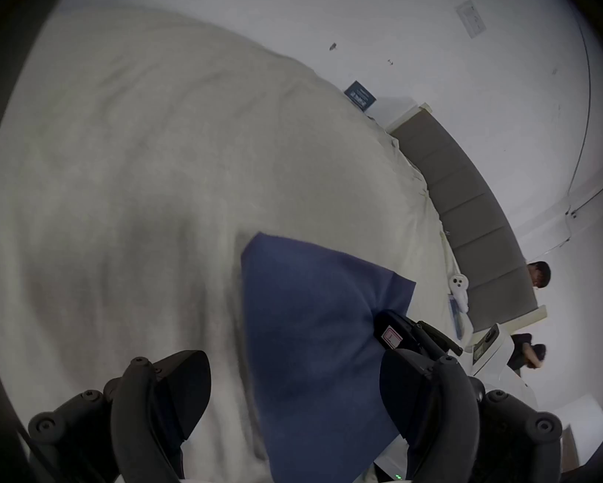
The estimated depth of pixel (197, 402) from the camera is 2.8 inches.
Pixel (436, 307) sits 16.8 inches from the camera.
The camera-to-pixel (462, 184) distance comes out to 27.4 inches.
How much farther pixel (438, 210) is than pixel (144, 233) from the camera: 25.5 inches.
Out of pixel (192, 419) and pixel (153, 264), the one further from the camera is pixel (153, 264).
